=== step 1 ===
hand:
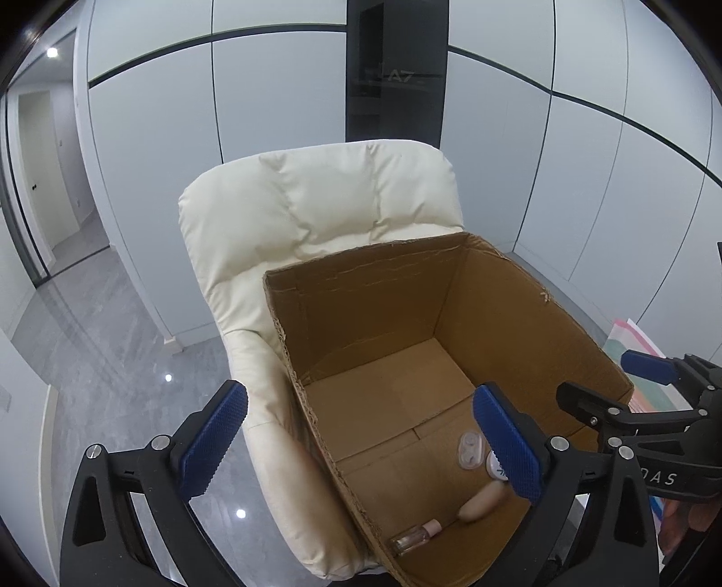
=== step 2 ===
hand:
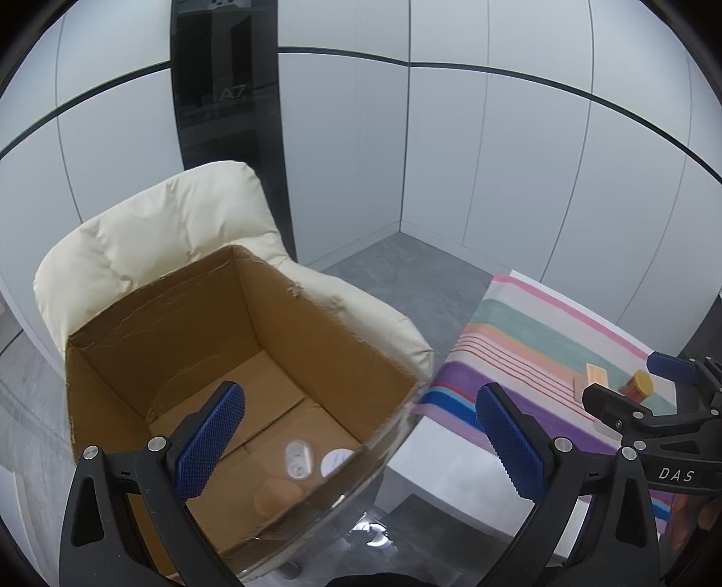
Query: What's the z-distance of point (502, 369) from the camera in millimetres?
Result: 394
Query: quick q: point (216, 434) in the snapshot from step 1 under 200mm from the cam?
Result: Yes
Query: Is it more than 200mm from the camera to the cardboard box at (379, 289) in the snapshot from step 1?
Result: Yes
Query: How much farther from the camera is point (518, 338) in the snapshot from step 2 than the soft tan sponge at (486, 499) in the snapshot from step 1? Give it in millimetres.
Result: 185
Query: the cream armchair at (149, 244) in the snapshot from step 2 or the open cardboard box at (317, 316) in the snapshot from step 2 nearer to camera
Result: open cardboard box
